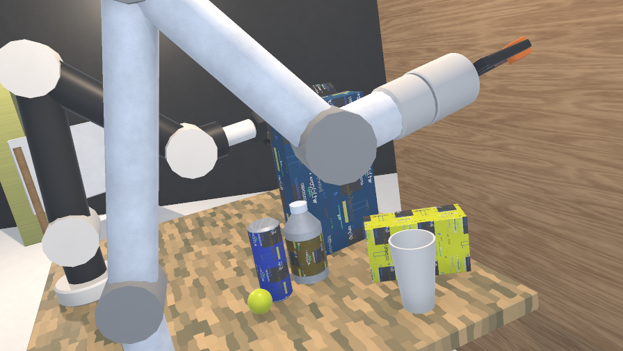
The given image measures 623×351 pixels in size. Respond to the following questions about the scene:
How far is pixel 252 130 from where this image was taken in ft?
3.09

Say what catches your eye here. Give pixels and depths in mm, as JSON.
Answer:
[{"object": "box", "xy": [429, 219], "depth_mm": 741}, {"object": "bottle", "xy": [305, 245], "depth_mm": 783}, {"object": "can", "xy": [270, 258], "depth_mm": 738}, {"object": "ball", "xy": [259, 301], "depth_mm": 720}]

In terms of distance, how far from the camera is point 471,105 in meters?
1.13

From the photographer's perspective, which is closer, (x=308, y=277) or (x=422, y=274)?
(x=422, y=274)

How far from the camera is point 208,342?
689mm

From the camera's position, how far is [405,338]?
62.5 cm

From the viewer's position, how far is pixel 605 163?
84.8cm

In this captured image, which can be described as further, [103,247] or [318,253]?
[103,247]

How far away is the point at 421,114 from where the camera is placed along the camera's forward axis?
0.47 meters

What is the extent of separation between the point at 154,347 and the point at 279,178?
0.41 metres

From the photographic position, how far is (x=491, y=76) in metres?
1.04

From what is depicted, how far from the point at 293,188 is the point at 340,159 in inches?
16.41

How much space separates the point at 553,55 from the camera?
2.907 feet

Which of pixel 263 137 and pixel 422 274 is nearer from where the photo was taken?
pixel 422 274

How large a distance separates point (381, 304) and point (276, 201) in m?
0.59

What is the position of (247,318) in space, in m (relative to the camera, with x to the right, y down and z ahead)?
(-0.101, 0.228, 0.734)

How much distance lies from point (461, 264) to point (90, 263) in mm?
679

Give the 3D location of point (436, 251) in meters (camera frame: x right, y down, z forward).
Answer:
(0.203, 0.123, 0.750)
